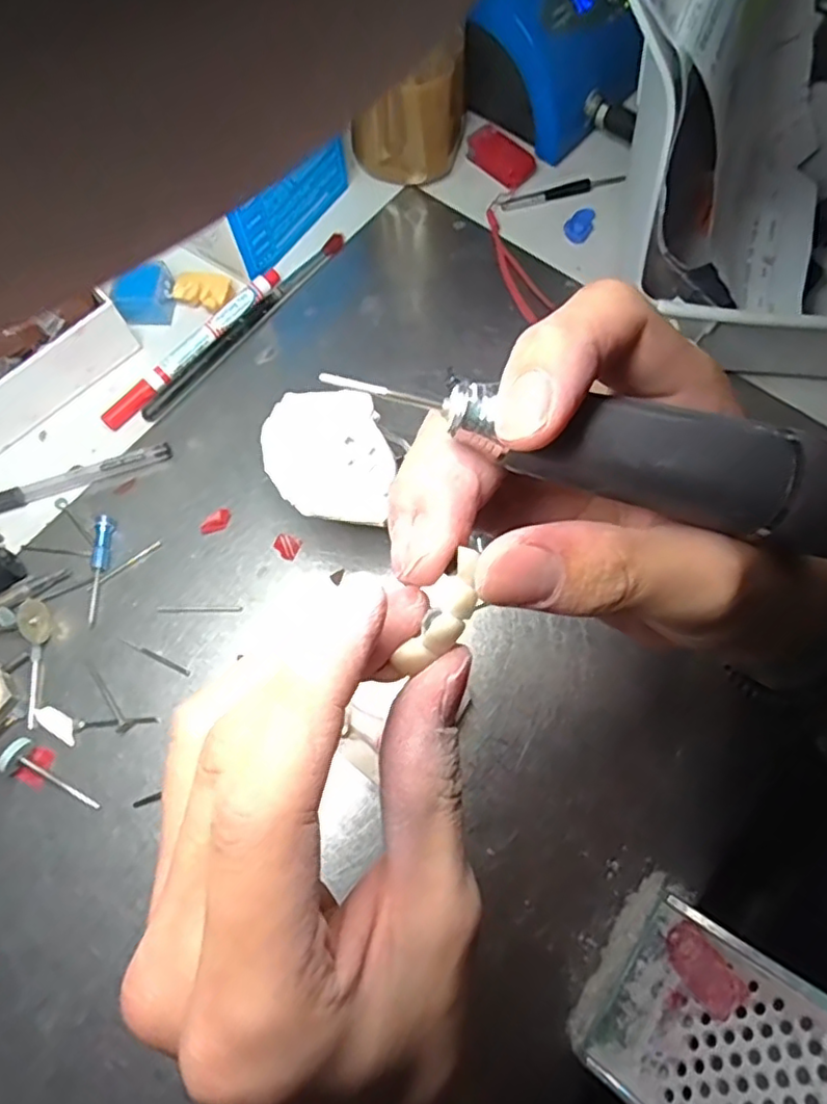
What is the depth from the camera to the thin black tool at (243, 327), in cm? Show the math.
Edges: (143, 418), (340, 234)
Real size parallel to the image plane ≈ 16.2 cm
Size in pixels = √((340 − 143)² + (418 − 234)²) = 270 px
Focal length ≈ 650 px
Distance = focal length × real size / size in pixels = 650 × 16.2 / 270 = 39.0 cm
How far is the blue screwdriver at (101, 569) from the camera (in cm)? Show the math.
Edges: (106, 514), (92, 627)
Real size parallel to the image plane ≈ 5.9 cm
Size in pixels = √((106 − 92)² + (627 − 514)²) = 114 px
Distance = focal length × real size / size in pixels = 650 × 5.9 / 114 = 33.6 cm
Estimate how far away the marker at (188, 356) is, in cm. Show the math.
Edges: (106, 427), (277, 272)
Real size parallel to the image plane ≈ 13.7 cm
Size in pixels = √((277 − 106)² + (427 − 272)²) = 231 px
Distance = focal length × real size / size in pixels = 650 × 13.7 / 231 = 38.5 cm
